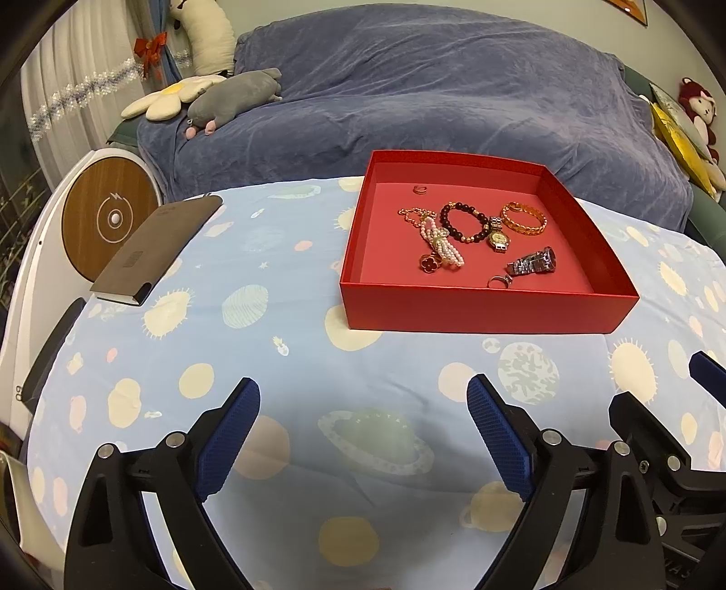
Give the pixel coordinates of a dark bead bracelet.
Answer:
[462, 222]

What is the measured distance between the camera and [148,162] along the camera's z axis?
72.2 centimetres

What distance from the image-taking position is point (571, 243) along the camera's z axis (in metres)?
0.249

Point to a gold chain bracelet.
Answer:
[524,219]

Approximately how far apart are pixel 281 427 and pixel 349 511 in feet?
0.229

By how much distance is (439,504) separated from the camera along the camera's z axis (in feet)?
0.418

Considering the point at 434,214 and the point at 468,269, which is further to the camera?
the point at 434,214

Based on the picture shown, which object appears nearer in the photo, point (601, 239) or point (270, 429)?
point (270, 429)

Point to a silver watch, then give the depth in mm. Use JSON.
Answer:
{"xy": [532, 263], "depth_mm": 232}

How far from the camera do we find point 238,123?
756 mm

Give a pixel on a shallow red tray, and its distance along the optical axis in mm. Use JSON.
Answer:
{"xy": [487, 313], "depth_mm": 180}

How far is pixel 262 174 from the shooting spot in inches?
30.88

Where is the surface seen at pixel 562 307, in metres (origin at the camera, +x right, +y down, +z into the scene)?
(0.141, 0.001, 0.164)

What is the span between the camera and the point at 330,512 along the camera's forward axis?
129 mm

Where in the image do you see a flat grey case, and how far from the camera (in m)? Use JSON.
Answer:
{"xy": [157, 247], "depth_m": 0.295}

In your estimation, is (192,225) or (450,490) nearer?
(450,490)

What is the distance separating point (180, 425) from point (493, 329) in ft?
0.811

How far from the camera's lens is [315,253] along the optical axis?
273 mm

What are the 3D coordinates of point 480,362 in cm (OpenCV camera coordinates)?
(8.2, 4.1, 18.4)

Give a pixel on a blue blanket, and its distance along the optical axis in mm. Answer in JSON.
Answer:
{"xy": [431, 90], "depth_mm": 789}

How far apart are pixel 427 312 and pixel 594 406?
0.152 meters

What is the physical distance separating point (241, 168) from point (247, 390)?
90.3 cm

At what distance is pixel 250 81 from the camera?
0.783 meters
